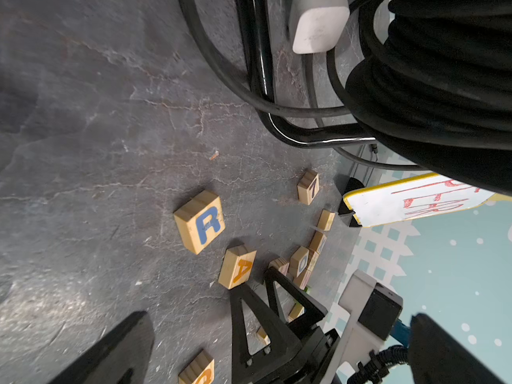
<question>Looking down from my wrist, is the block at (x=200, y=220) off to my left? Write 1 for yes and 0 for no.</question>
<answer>1</answer>
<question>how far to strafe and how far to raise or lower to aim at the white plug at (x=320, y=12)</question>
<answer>right: 0.029 m and up: 0.102 m</answer>
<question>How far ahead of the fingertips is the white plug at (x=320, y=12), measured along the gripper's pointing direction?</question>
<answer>roughly 0.143 m</answer>
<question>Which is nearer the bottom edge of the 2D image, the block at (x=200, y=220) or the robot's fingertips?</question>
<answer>the robot's fingertips</answer>
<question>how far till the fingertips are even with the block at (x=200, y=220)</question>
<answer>roughly 0.082 m</answer>
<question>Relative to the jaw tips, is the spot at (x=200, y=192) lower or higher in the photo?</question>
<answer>higher</answer>
